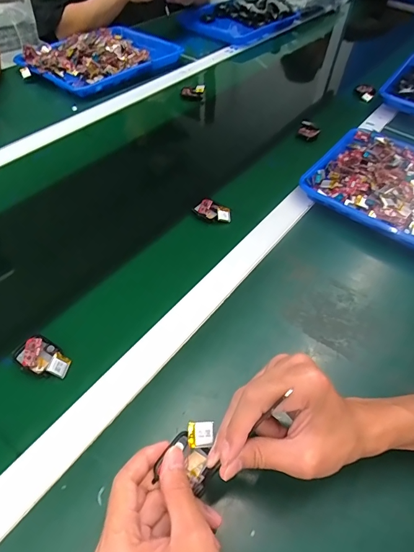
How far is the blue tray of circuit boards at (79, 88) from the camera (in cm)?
86.6
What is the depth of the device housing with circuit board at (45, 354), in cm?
38.9
